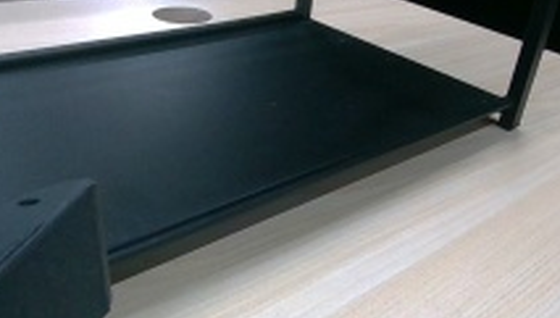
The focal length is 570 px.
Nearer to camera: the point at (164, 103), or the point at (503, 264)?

The point at (503, 264).

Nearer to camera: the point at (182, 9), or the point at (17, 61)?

The point at (17, 61).

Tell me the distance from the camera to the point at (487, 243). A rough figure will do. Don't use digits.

Twenty-four centimetres.

